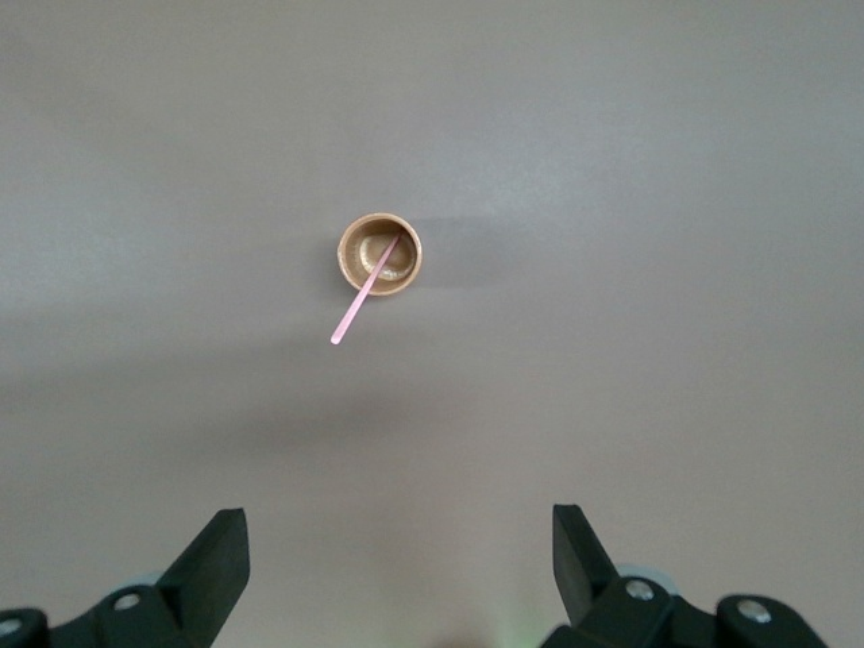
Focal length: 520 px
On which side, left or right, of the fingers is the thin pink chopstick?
Left

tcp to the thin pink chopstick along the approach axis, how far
412 millimeters

